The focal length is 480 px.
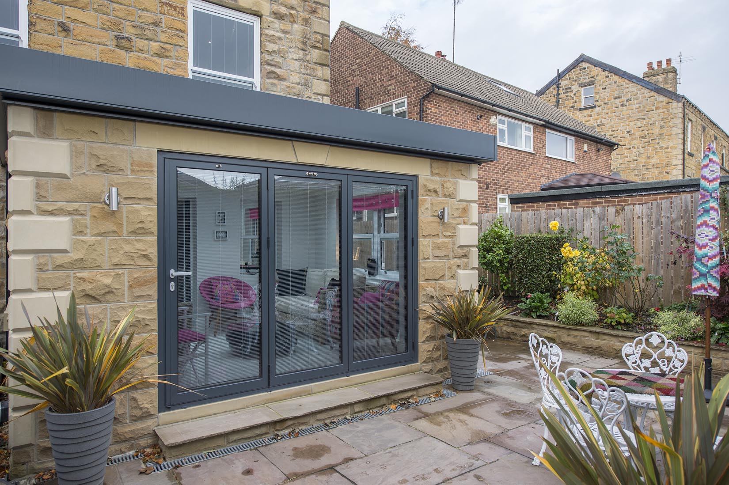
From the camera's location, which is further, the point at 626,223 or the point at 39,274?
the point at 626,223

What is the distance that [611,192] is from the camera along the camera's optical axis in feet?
31.2

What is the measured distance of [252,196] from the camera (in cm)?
467

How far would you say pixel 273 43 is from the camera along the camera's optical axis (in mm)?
6402

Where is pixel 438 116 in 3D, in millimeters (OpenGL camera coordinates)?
(2167, 3680, -13969)

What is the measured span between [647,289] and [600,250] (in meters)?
0.97

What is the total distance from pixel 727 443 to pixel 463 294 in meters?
4.04

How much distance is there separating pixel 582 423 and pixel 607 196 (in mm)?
8743

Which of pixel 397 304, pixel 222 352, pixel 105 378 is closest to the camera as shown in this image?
pixel 105 378

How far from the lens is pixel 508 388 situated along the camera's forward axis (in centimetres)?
575

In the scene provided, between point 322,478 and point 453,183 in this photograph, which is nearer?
point 322,478

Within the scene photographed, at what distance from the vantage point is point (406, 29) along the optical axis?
938 inches

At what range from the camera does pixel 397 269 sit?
5719 mm

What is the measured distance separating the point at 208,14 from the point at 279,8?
3.17ft

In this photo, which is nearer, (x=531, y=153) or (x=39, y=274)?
(x=39, y=274)

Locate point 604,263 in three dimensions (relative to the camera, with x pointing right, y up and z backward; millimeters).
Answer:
(4015, -344, -7992)

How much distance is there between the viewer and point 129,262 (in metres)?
4.00

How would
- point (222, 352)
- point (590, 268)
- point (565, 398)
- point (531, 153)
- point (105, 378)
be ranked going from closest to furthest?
point (565, 398) < point (105, 378) < point (222, 352) < point (590, 268) < point (531, 153)

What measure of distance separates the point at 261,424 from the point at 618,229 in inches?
281

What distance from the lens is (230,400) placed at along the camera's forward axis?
4.43 metres

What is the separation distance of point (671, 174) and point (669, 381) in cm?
1886

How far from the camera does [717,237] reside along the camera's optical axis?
193 inches

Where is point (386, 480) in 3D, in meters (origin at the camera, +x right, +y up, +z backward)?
(0.16, -1.75, -3.51)
